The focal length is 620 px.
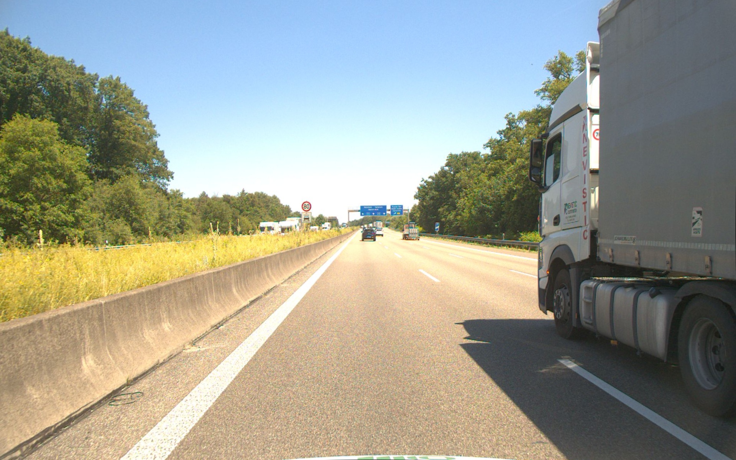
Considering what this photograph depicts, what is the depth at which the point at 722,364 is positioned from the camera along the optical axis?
5151 millimetres

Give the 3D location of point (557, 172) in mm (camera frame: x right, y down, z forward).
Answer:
(2654, -739, 8952)

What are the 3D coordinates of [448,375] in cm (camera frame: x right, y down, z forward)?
(82, 155, 676)

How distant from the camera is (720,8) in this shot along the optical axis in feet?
17.2

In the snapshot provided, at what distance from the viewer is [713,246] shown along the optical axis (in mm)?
5249

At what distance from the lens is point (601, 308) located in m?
7.86

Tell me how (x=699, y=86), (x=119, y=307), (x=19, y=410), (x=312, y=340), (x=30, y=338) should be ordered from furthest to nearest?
(x=312, y=340)
(x=119, y=307)
(x=699, y=86)
(x=30, y=338)
(x=19, y=410)

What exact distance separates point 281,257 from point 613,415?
15230mm

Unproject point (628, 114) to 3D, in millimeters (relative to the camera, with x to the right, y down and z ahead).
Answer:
(3007, -1264, 7299)

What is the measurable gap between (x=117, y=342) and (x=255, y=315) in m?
5.25

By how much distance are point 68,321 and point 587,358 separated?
19.1ft

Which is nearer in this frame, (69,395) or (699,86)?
(69,395)

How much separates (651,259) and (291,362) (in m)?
4.12

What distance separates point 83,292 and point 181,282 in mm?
2671

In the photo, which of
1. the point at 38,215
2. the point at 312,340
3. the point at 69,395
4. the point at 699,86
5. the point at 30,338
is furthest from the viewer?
the point at 38,215

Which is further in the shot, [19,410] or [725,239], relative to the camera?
[725,239]

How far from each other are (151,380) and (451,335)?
454cm

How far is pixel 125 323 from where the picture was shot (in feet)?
21.2

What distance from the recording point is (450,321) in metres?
11.0

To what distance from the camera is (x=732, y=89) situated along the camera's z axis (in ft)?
16.5

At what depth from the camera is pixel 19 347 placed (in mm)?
4430

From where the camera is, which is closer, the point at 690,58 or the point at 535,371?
the point at 690,58

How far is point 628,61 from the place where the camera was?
732 cm
